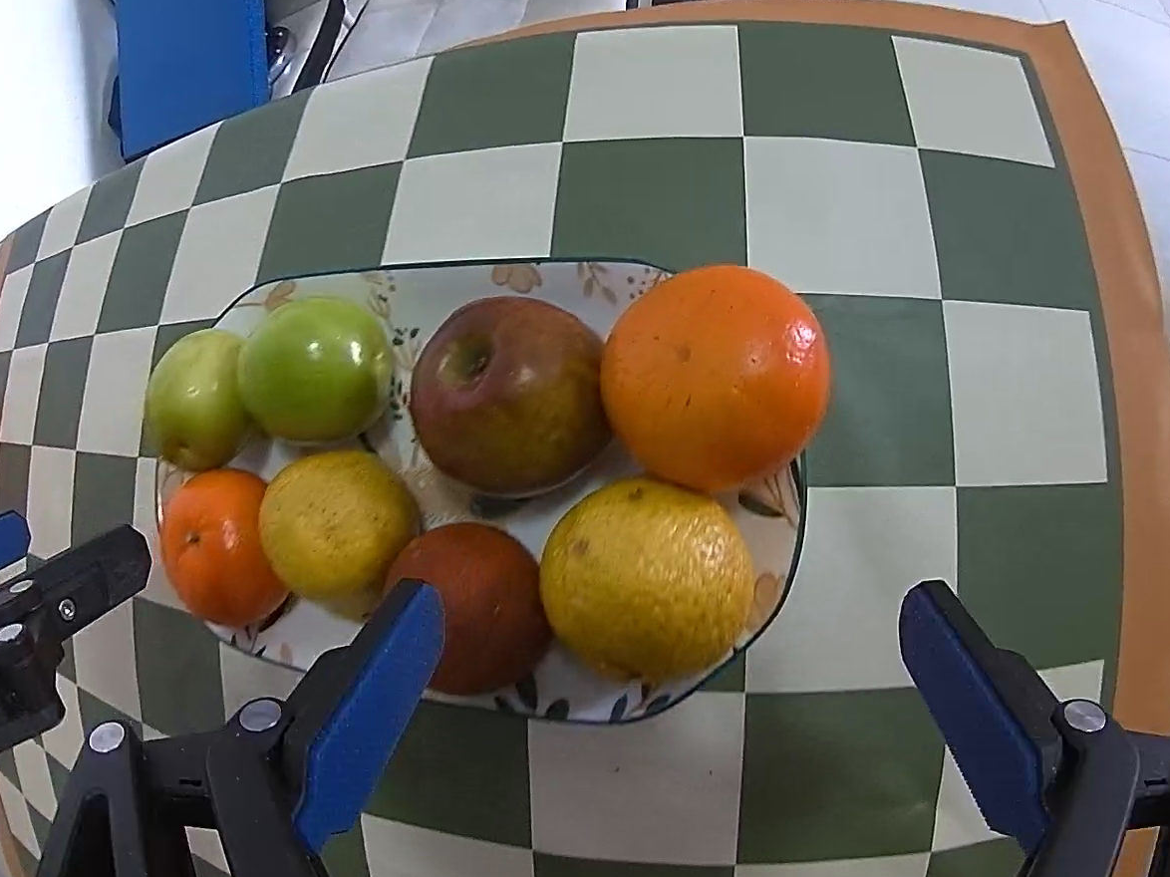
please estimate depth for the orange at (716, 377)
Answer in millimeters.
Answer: 157 millimeters, roughly.
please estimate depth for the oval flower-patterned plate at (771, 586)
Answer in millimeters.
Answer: 187 millimeters, roughly.
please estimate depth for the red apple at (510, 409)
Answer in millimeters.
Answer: 167 millimeters, roughly.
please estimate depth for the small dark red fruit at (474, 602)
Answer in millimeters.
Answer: 164 millimeters, roughly.
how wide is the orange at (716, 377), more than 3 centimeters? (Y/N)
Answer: Y.
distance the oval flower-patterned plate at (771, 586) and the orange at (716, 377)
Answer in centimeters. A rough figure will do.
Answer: Around 7 centimeters, point to point.
